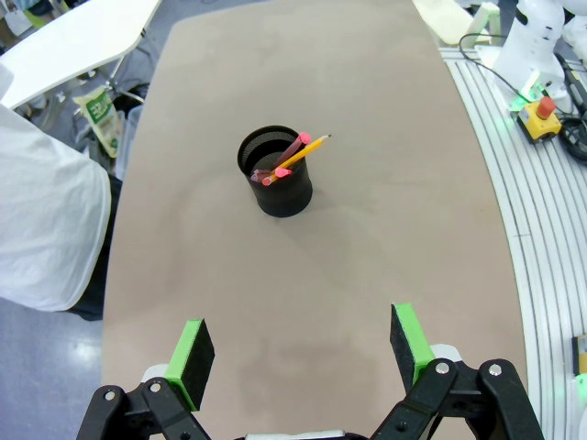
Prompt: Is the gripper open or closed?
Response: The gripper is open.

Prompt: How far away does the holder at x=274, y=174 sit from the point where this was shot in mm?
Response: 354

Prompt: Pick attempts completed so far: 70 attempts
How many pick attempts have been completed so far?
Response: So far, 70 attempts have been completed.

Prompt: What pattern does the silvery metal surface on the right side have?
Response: Long parallel grooves

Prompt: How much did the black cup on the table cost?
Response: Can't tell from the photo

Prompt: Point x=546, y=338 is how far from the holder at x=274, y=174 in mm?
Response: 548

